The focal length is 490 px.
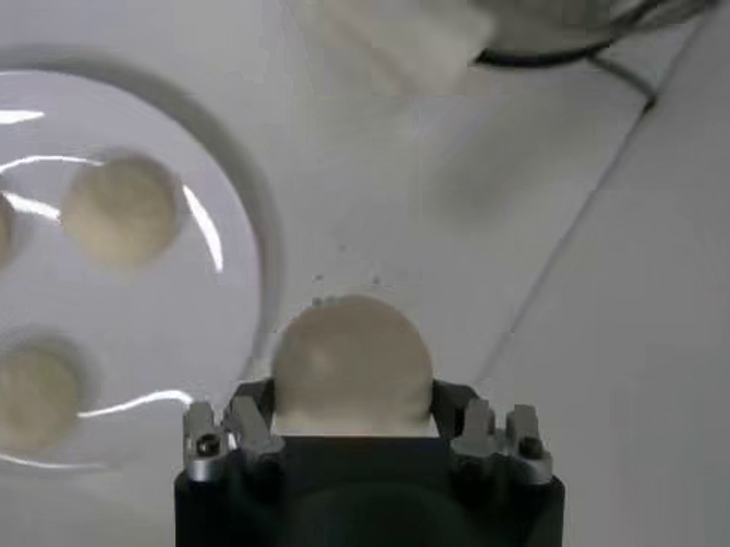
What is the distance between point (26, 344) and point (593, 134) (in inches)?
21.88

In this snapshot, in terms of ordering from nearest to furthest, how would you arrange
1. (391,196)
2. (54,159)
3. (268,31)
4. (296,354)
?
(296,354) < (54,159) < (268,31) < (391,196)

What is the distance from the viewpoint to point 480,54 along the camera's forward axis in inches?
11.52

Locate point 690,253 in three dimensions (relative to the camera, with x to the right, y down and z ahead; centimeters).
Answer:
(36.1, -2.2, 56.6)

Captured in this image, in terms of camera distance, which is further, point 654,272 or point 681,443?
point 681,443

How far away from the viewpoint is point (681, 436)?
2.018 ft

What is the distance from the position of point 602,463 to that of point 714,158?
0.362 metres

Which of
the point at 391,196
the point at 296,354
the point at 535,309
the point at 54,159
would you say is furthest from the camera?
the point at 535,309

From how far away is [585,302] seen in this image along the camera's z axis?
1.738 feet

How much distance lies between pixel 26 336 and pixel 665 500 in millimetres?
733

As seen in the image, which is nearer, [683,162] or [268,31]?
[268,31]

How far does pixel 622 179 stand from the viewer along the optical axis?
51.7 cm

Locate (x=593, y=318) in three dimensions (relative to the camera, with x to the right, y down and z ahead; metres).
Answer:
(0.244, 0.049, 0.539)

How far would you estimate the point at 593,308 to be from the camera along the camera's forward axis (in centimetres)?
53.6

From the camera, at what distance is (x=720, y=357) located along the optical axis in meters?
0.610

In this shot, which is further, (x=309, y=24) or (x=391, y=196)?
(x=391, y=196)

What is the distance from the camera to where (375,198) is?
446 mm

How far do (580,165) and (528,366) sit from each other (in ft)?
0.694

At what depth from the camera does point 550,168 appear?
494 millimetres

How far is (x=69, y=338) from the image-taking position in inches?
15.18

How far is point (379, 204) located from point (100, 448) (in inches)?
12.85

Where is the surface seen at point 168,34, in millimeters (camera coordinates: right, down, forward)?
(-154, -187, 369)

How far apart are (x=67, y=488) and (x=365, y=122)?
0.415 m
